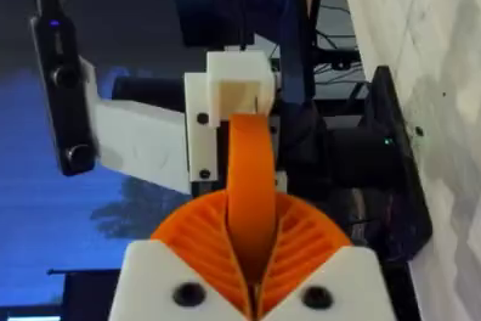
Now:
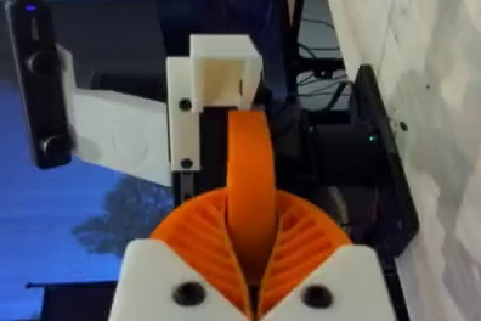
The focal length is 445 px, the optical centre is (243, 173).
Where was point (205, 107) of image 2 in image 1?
[222, 122]
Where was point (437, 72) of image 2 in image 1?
[454, 80]
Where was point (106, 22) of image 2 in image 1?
[124, 11]
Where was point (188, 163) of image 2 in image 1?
[206, 173]
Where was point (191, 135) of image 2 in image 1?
[208, 148]
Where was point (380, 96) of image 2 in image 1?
[397, 99]
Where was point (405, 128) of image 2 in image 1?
[420, 133]
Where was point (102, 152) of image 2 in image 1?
[124, 160]
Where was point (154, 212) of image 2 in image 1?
[172, 197]
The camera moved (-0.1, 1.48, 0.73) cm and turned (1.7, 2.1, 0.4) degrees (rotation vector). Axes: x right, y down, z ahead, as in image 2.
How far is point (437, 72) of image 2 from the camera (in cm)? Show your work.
Match in image 1: (454, 80)
Lens distortion: small
With the camera's turn undone = (454, 80) rotated by (-1.7, -2.1, -0.4) degrees = (433, 94)
Parallax in y = 94 − 72 = 22 px
Pixels from centre = 94 − 173 = -79 px
Depth = (focal length × move down − pixels from centre × move ahead) ÷ parallax = (445 × 1.48 − (-79) × 0.73) ÷ 22 = (658.6 − (-57.67)) ÷ 22 = 716.27 ÷ 22 = 32.6 cm
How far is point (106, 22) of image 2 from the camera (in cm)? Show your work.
Match in image 1: (124, 11)
Lens distortion: small
With the camera's turn undone = (124, 11) rotated by (-1.7, -2.1, -0.4) degrees = (107, 25)
Parallax in y = 25 − 22 = 3 px, too small to triangulate
Depth by eye ≈ 288.8 cm
